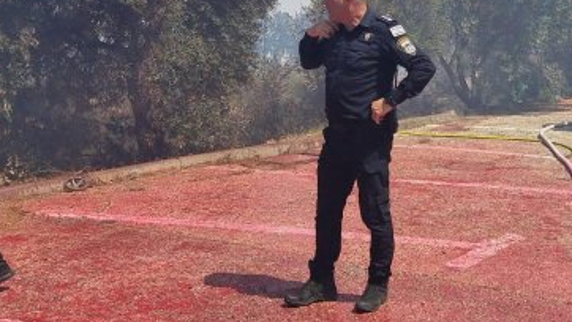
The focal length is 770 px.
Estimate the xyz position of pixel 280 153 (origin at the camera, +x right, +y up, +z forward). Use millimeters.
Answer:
(-58, 105, 10896)

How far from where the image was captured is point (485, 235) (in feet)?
19.7

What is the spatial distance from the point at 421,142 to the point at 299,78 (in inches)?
361

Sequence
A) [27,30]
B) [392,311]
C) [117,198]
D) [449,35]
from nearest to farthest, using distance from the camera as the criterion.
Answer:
[392,311] → [117,198] → [27,30] → [449,35]

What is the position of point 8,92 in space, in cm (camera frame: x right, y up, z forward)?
(-448, 116, 1346)

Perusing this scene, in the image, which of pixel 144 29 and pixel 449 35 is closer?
pixel 144 29

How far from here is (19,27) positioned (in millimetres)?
13329

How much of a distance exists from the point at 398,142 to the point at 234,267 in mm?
6339

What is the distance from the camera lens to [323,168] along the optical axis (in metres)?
4.59

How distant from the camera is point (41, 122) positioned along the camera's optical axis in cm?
1410

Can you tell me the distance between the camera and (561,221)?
6.34 metres

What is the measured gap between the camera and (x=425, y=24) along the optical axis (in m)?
20.4

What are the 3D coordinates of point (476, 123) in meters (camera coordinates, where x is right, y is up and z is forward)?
(3.49, 0.67, 13.83)

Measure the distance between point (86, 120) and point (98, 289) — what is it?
975 centimetres

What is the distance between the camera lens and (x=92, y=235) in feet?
21.4

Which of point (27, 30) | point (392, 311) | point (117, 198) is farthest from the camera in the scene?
point (27, 30)

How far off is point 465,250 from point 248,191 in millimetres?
3092

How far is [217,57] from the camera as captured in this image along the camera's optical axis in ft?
46.4

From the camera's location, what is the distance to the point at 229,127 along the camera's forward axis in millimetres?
14742

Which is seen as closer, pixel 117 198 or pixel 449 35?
pixel 117 198

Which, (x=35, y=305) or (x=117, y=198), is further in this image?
(x=117, y=198)

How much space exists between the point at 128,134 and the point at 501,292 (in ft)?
35.7

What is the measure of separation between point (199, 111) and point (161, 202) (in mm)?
6540
